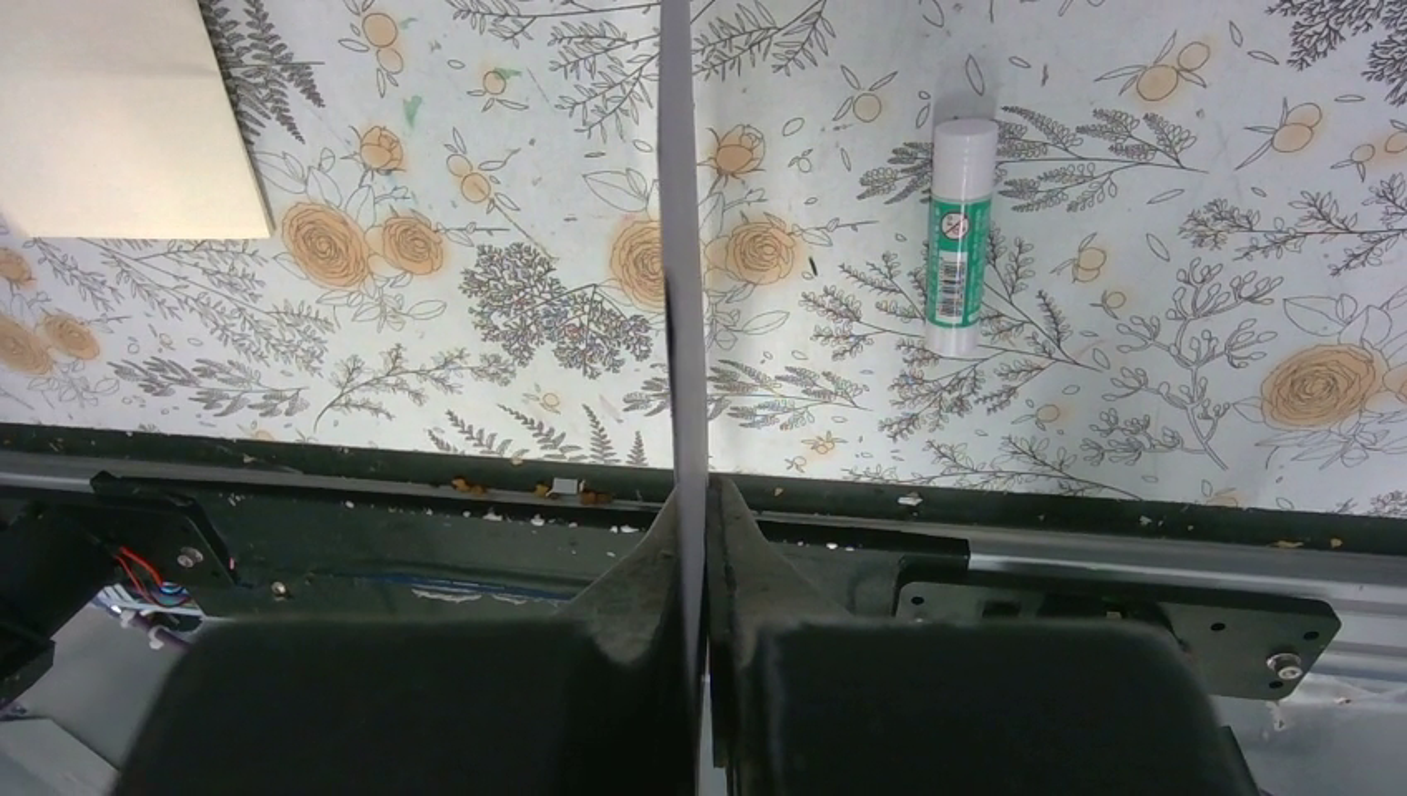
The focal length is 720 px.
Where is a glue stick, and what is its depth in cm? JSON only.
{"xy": [964, 136], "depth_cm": 22.6}
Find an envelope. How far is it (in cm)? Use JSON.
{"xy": [125, 158], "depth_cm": 29.2}
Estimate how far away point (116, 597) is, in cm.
50.6
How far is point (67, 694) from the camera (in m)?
0.623
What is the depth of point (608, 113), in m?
0.257
